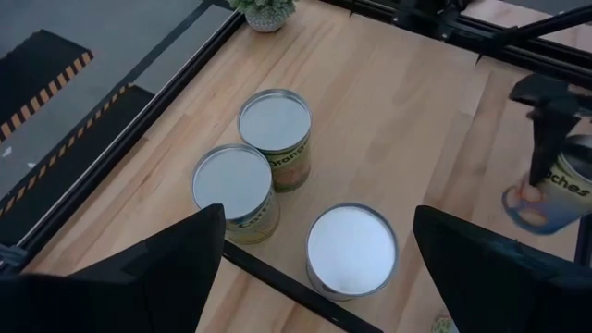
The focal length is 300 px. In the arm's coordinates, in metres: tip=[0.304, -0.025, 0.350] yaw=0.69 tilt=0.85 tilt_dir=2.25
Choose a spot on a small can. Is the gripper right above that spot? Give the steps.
Small can: at (231, 180)
Going straight down, the gripper lands at: (306, 290)
Offset right in the image ≈ -0.063 m
Offset up in the image ≈ 0.076 m
Image right, in the arm's axes = (cos(yaw), sin(yaw)) = (cos(0.69), sin(0.69)) = (0.771, 0.637)
Image up, in the arm's axes = (-sin(yaw), cos(yaw)) = (-0.637, 0.771)
Move = offset right × image right + offset up × image up = -0.063 × (0.771, 0.637) + 0.076 × (-0.637, 0.771) = (-0.097, 0.018) m
New position = tip + move = (0.304, -0.025) + (-0.097, 0.018) = (0.207, -0.007) m
Length of the move = √((-0.097)² + 0.018²) = 0.099 m
Lined up (within 0.02 m)? 0.099 ≥ 0.02, so no
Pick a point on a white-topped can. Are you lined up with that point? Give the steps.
White-topped can: at (352, 250)
Going straight down, the gripper lands at: (306, 290)
Offset right in the image ≈ 0.031 m
Offset up in the image ≈ 0.019 m
Image right, in the arm's axes = (cos(yaw), sin(yaw)) = (cos(0.69), sin(0.69)) = (0.771, 0.637)
Image up, in the arm's axes = (-sin(yaw), cos(yaw)) = (-0.637, 0.771)
Move = offset right × image right + offset up × image up = 0.031 × (0.771, 0.637) + 0.019 × (-0.637, 0.771) = (0.012, 0.034) m
New position = tip + move = (0.304, -0.025) + (0.012, 0.034) = (0.316, 0.009) m
Length of the move = √(0.012² + 0.034²) = 0.036 m
Lined up (within 0.02 m)? 0.036 ≥ 0.02, so no
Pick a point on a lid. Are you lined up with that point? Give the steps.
Lid: at (274, 117)
Going straight down, the gripper lands at: (306, 290)
Offset right in the image ≈ -0.030 m
Offset up in the image ≈ 0.139 m
Image right, in the arm's axes = (cos(yaw), sin(yaw)) = (cos(0.69), sin(0.69)) = (0.771, 0.637)
Image up, in the arm's axes = (-sin(yaw), cos(yaw)) = (-0.637, 0.771)
Move = offset right × image right + offset up × image up = -0.030 × (0.771, 0.637) + 0.139 × (-0.637, 0.771) = (-0.112, 0.088) m
New position = tip + move = (0.304, -0.025) + (-0.112, 0.088) = (0.192, 0.063) m
Length of the move = √((-0.112)² + 0.088²) = 0.142 m
Lined up (within 0.02 m)? 0.142 ≥ 0.02, so no
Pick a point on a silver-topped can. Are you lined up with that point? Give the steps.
Silver-topped can: at (543, 206)
Going straight down, the gripper lands at: (306, 290)
Offset right in the image ≈ 0.251 m
Offset up in the image ≈ 0.081 m
Image right, in the arm's axes = (cos(yaw), sin(yaw)) = (cos(0.69), sin(0.69)) = (0.771, 0.637)
Image up, in the arm's axes = (-sin(yaw), cos(yaw)) = (-0.637, 0.771)
Move = offset right × image right + offset up × image up = 0.251 × (0.771, 0.637) + 0.081 × (-0.637, 0.771) = (0.142, 0.222) m
New position = tip + move = (0.304, -0.025) + (0.142, 0.222) = (0.446, 0.197) m
Length of the move = √(0.142² + 0.222²) = 0.264 m
Lined up (within 0.02 m)? 0.264 ≥ 0.02, so no
